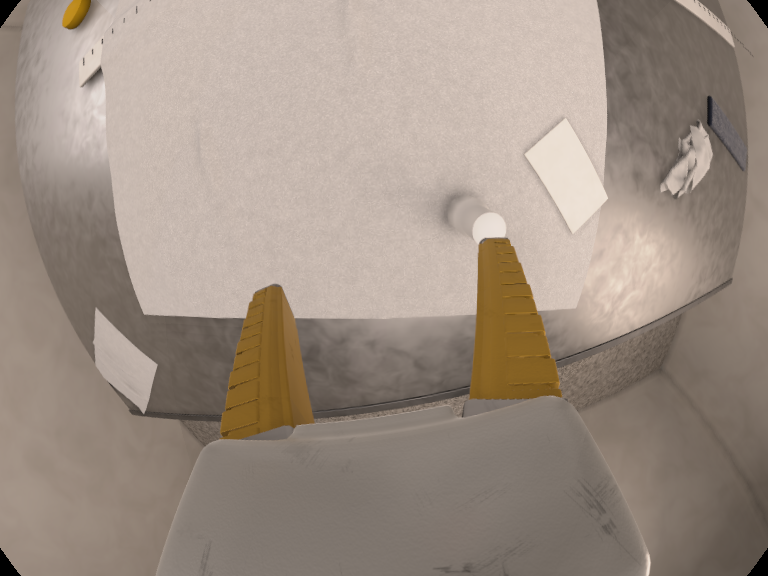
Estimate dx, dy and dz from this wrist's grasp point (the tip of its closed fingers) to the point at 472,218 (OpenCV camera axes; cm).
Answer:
(13.5, -10.1, 23.1)

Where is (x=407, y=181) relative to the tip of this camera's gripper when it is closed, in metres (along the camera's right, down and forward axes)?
(0.044, -0.189, 0.313)

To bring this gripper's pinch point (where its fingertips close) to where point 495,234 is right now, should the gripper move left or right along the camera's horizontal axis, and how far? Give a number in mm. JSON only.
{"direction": "right", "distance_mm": 167}

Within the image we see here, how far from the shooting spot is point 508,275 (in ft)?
0.356

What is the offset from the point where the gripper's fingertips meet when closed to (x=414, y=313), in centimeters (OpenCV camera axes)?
(6.8, 6.0, 43.7)

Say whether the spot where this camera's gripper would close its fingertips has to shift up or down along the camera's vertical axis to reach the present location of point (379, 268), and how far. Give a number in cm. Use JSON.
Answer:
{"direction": "up", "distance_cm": 3.5}

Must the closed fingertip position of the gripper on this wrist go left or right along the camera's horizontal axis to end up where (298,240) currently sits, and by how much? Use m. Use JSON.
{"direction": "left", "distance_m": 0.166}

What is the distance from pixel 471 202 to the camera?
17.52 inches

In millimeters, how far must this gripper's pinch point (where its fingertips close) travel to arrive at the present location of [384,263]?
386

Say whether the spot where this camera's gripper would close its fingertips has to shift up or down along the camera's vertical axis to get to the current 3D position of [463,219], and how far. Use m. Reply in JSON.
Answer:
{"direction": "up", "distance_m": 0.107}

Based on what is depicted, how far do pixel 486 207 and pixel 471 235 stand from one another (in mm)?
88

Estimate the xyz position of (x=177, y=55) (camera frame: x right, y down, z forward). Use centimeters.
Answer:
(-43.3, -48.8, 32.2)

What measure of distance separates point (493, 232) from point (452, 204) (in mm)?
130

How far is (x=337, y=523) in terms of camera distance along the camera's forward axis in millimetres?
32

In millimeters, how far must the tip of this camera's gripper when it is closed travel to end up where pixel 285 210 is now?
405

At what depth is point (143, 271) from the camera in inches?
21.19

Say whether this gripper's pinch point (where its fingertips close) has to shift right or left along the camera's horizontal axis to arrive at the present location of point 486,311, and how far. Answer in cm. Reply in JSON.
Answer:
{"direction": "right", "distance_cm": 3.8}

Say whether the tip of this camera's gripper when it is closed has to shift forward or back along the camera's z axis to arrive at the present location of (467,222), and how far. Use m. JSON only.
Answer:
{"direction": "forward", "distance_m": 0.246}

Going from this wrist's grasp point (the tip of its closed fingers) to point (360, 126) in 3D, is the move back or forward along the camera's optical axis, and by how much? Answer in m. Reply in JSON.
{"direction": "forward", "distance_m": 0.265}

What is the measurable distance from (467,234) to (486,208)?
54 mm
